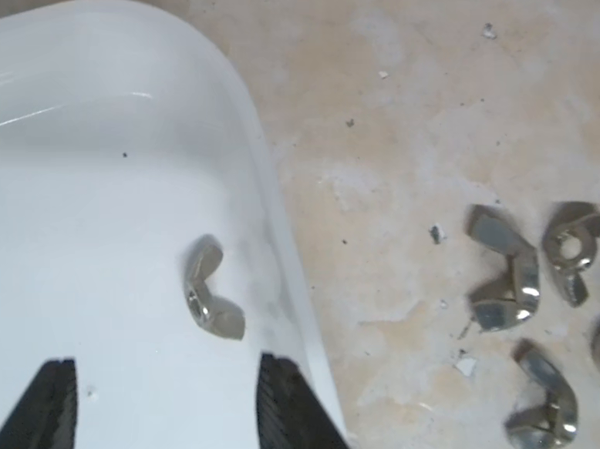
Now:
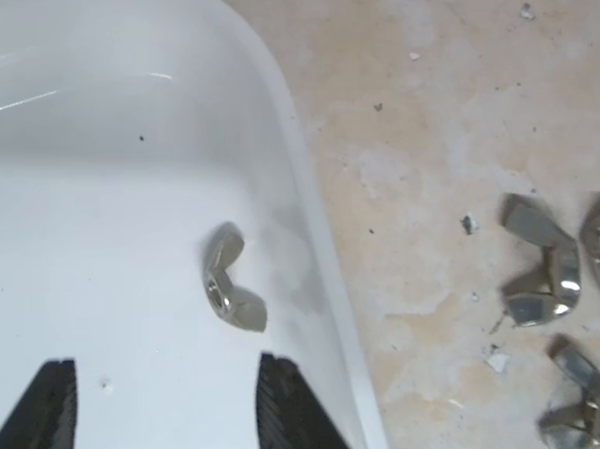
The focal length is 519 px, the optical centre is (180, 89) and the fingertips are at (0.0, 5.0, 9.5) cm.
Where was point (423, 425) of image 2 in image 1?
[395, 428]
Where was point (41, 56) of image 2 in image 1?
[29, 78]
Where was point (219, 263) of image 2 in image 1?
[199, 274]
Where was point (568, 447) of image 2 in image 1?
[533, 447]
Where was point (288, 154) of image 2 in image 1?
[257, 171]
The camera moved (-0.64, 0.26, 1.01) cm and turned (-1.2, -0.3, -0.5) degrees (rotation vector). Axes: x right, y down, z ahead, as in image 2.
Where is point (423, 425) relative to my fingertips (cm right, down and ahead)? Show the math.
Same point in image 1: (395, 428)
Lens distortion: small
Without the rotation = (395, 428) rotated by (1.2, 0.3, 0.5) degrees = (392, 415)
Parallax in x = 392 - 423 = -31 px
Pixels from centre = 392 - 180 = 212 px
Depth = (focal length * move right - pixels from centre * move ahead) / parallax = (519 * (-0.64) - 212 * 1.01) / (-31) = (-332.16 - 214.12) / (-31) = -546.28 / (-31) = 17.6 cm
Right of the camera ≈ 8.3 cm
Down from the camera ≈ 10.7 cm
Offset = (right, down, depth) - fingertips = (8.3, 10.7, 17.6) - (0.0, 5.0, 9.5) = (8.3, 5.7, 8.1) cm
Between the fingers? no
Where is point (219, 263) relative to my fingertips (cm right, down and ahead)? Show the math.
Same point in image 1: (199, 274)
Lens distortion: small
Without the rotation = (199, 274) rotated by (1.2, 0.3, 0.5) degrees = (200, 262)
Parallax in x = 200 - 219 = -19 px
Pixels from centre = 200 - 180 = 20 px
Depth = (focal length * move right - pixels from centre * move ahead) / parallax = (519 * (-0.64) - 20 * 1.01) / (-19) = (-332.16 - 20.2) / (-19) = -352.36 / (-19) = 18.5 cm
Right of the camera ≈ 1.4 cm
Down from the camera ≈ 5.8 cm
Offset = (right, down, depth) - fingertips = (1.4, 5.8, 18.5) - (0.0, 5.0, 9.5) = (1.4, 0.8, 9.0) cm
Between the fingers? no
